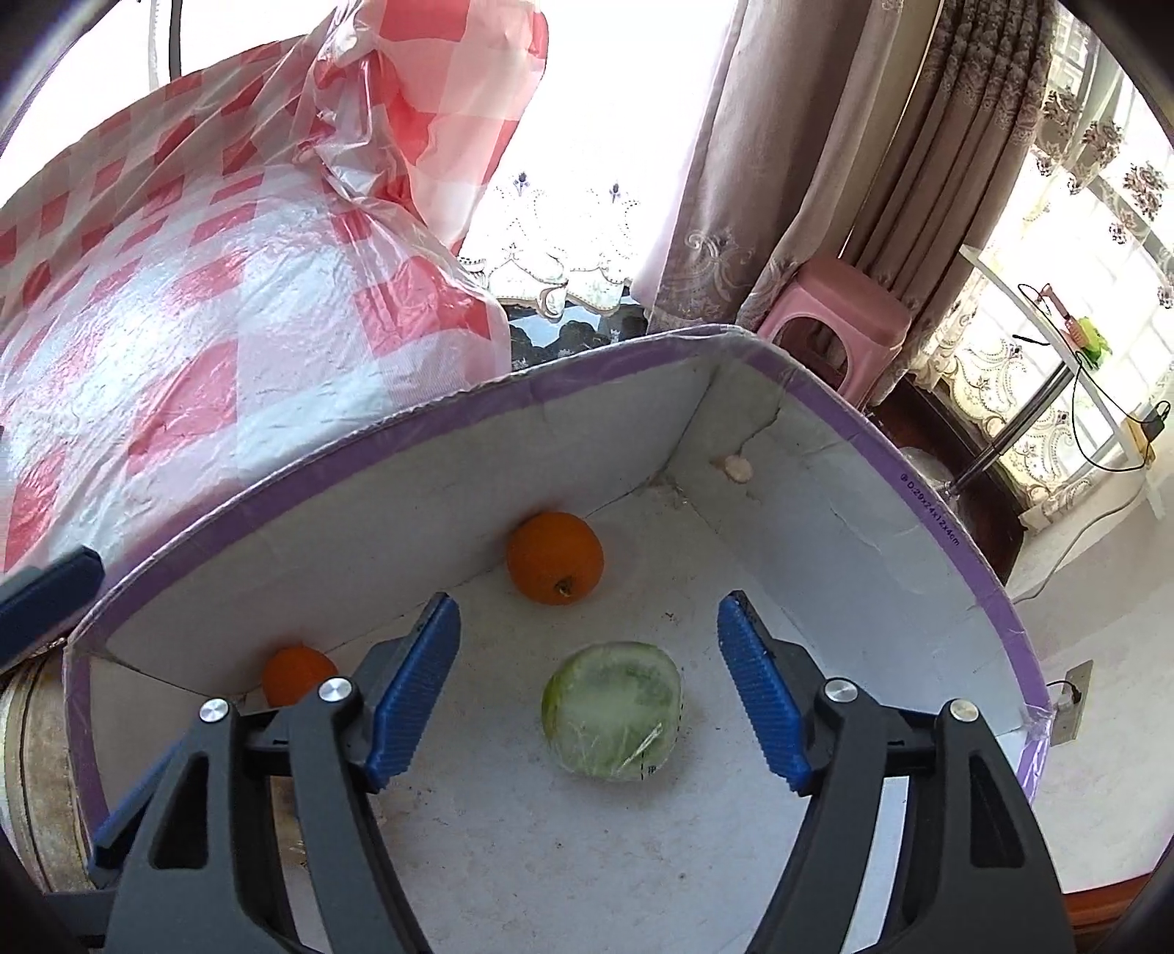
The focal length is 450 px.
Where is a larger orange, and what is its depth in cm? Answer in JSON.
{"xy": [552, 555], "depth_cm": 19.5}
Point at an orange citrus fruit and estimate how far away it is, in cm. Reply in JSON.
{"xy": [295, 671], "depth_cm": 14.5}
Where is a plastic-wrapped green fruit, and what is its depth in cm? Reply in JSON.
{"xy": [613, 700], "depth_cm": 16.6}
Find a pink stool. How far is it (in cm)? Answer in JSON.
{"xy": [829, 293], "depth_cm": 77.0}
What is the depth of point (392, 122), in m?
0.19
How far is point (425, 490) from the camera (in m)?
0.15
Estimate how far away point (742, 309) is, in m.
0.94
